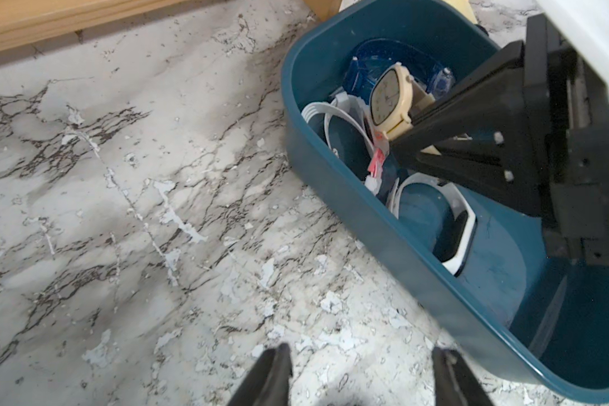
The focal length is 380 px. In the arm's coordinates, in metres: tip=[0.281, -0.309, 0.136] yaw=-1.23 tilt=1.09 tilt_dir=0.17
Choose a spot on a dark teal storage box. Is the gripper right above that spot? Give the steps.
Dark teal storage box: pixel (581, 312)
Going straight down, the gripper lands at: (286, 394)
Offset right in the image: about 0.186 m
Offset up in the image: about 0.043 m
Image right, in the arm's axes = (cos(yaw), sin(yaw)) = (cos(-1.23), sin(-1.23)) = (0.334, -0.942)
Image up, in the arm's axes = (-sin(yaw), cos(yaw)) = (0.942, 0.334)
Move = offset right * image right + offset up * image up = 0.186 * (0.334, -0.942) + 0.043 * (0.942, 0.334) = (0.103, -0.161) m
New position = tip + move = (0.281, -0.309) + (0.103, -0.161) = (0.384, -0.470) m
Length of the move = sqrt(0.103^2 + (-0.161)^2) = 0.191 m
Lined up (within 0.02 m)? 0.191 >= 0.02, so no
